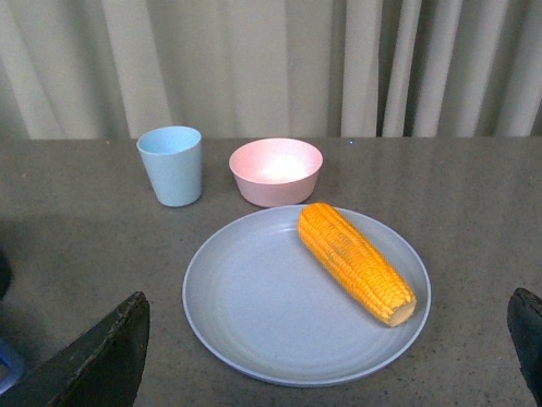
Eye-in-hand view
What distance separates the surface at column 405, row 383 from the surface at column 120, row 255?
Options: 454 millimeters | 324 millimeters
324 millimeters
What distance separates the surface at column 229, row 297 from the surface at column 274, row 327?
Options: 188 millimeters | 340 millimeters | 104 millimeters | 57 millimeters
57 millimeters
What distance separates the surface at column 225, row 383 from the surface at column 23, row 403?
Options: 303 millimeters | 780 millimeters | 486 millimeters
303 millimeters
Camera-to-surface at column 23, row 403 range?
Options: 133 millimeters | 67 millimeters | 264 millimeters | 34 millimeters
67 millimeters
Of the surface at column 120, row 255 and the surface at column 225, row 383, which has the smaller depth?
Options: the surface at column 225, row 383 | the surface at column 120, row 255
the surface at column 225, row 383
